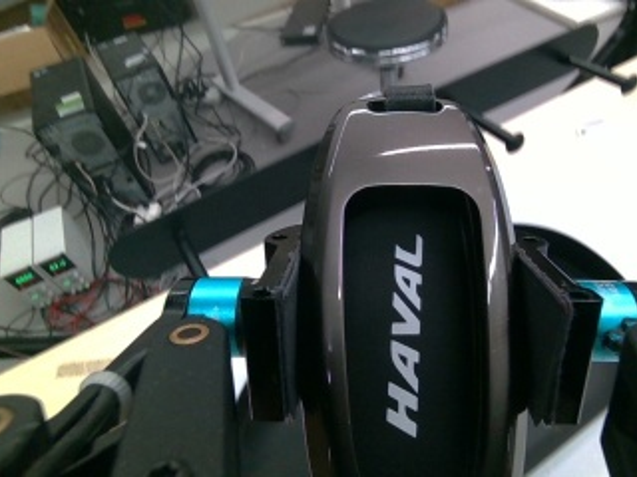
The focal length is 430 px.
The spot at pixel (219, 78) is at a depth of 1861 mm.
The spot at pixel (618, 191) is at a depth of 375 mm.
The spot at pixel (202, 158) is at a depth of 1582 mm.
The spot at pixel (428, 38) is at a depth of 1021 mm.
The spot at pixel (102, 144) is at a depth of 1293 mm.
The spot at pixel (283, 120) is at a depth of 1622 mm.
